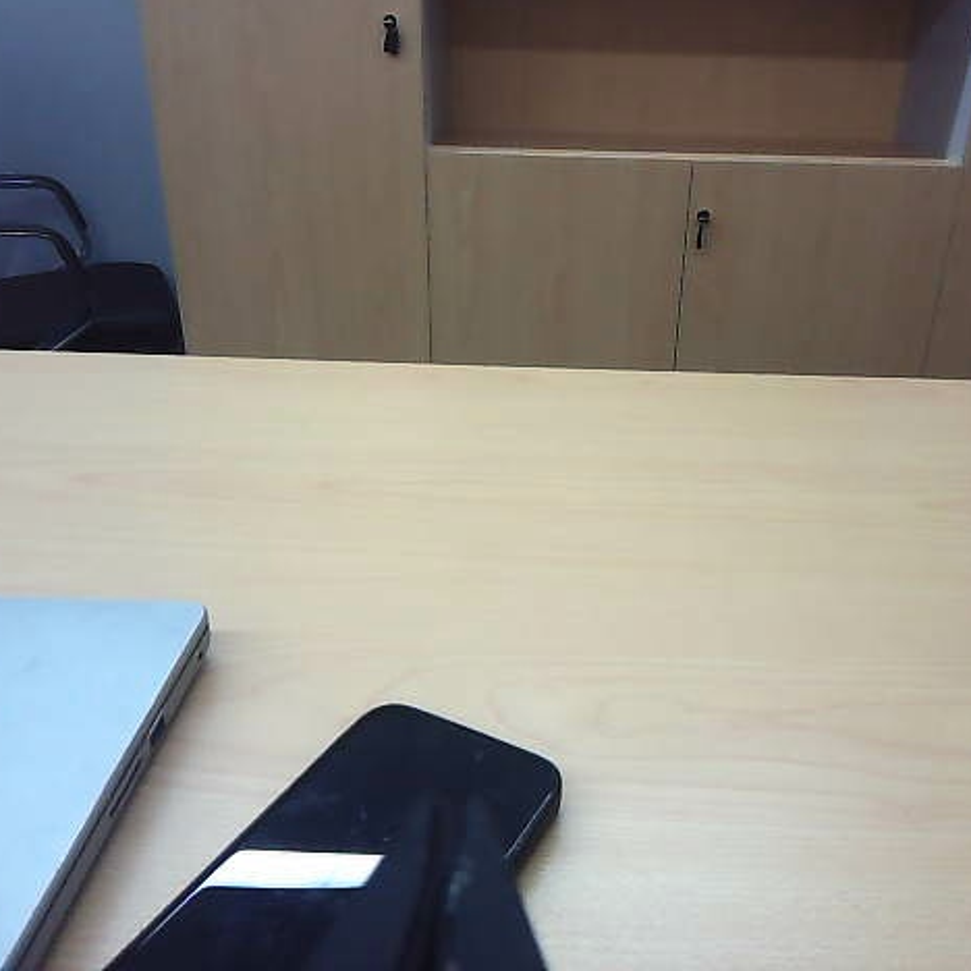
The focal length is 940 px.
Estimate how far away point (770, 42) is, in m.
2.076
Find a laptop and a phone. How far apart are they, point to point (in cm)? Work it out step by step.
Laptop: at (23, 712), depth ~ 32.9 cm
Phone: at (258, 909), depth ~ 26.8 cm
Offset across the image ~ 10.8 cm
Depth offset = 32.9 - 26.8 = 6.1 cm
Distance = sqrt(offset across the image**2 + depth offset**2) = sqrt(10.8**2 + 6.1**2) = 12.4 cm
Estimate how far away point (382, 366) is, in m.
0.732
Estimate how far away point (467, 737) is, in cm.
33.3
